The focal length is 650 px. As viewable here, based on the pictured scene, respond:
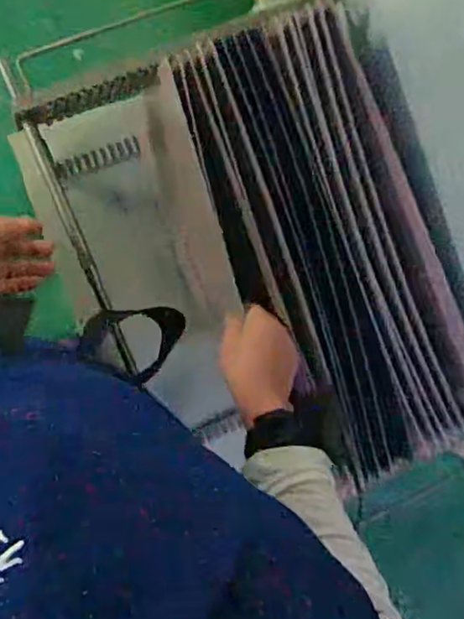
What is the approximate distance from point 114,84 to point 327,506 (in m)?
0.480

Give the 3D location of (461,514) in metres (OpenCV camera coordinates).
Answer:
(0.266, 0.239, 0.805)

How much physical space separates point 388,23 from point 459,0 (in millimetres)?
125

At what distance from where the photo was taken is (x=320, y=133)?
0.722 m

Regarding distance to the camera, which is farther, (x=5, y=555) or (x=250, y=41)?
(x=250, y=41)

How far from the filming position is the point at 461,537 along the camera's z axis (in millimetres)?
813

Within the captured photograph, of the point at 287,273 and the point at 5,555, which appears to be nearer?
the point at 5,555

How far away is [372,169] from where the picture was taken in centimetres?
74.4

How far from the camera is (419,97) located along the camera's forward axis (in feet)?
2.474

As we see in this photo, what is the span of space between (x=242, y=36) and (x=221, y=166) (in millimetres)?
138

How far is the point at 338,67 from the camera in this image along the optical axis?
72.0cm

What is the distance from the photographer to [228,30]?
2.253 ft

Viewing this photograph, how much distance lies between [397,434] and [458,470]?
91 millimetres

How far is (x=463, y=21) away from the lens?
0.643 m

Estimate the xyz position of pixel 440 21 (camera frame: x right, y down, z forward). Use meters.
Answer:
(0.207, -0.290, 0.673)

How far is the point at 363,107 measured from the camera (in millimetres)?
736

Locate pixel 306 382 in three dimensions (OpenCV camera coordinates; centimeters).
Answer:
(8.1, 8.0, 74.0)

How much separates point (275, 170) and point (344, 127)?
0.301ft

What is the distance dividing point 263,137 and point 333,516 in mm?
390

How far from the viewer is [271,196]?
713 millimetres

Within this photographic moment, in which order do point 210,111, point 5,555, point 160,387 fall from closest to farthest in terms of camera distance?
1. point 5,555
2. point 210,111
3. point 160,387

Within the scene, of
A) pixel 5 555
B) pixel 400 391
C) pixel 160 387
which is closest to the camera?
pixel 5 555

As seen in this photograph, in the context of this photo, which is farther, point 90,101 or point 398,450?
point 398,450
